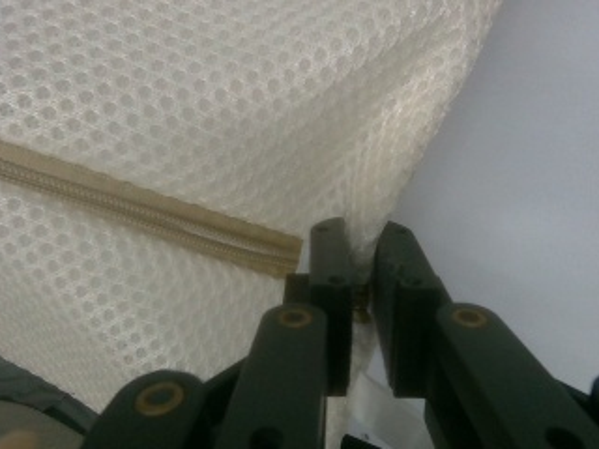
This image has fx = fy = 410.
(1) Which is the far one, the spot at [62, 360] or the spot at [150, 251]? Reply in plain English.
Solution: My answer is the spot at [62, 360].
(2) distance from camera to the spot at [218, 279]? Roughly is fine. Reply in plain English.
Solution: 12 cm from the camera.
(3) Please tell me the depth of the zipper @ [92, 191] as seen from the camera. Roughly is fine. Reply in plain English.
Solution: I'd say 11 cm.
